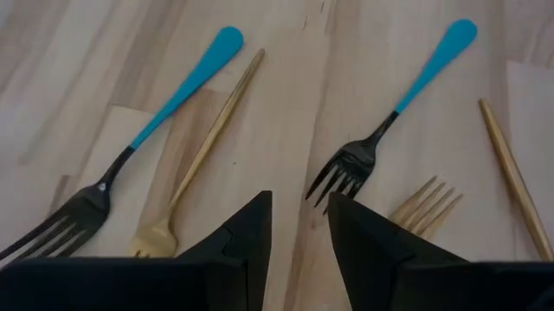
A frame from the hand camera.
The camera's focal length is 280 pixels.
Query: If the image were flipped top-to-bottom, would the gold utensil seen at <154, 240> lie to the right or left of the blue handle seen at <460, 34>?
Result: Left
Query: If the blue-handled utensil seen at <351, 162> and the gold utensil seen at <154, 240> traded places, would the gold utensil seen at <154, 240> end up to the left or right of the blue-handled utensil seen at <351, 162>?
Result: Right
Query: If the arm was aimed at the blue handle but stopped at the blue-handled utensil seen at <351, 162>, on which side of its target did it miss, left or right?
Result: Left
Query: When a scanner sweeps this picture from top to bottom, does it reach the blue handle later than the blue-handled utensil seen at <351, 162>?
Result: No
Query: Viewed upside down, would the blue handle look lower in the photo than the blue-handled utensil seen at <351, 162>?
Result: Yes
